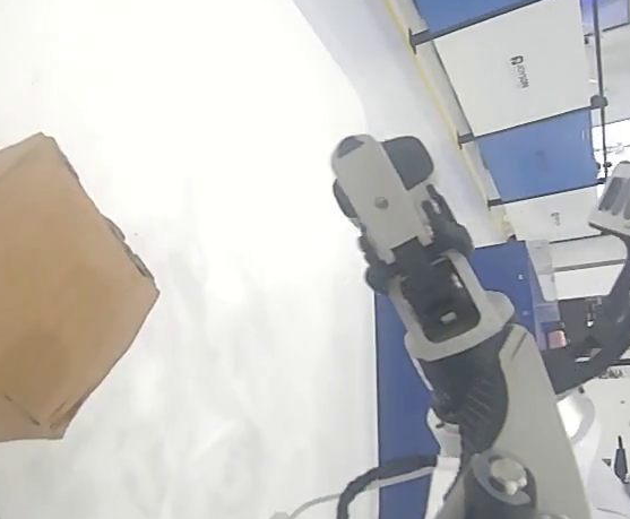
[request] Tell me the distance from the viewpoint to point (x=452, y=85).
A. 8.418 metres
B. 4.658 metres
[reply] B
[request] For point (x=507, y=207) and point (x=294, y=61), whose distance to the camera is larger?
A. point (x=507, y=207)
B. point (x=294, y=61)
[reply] A
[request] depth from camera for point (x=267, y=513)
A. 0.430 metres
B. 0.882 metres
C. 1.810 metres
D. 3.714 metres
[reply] A
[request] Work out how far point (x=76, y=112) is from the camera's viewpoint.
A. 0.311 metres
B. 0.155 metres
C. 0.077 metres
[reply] A
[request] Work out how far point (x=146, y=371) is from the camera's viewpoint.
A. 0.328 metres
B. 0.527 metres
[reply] A
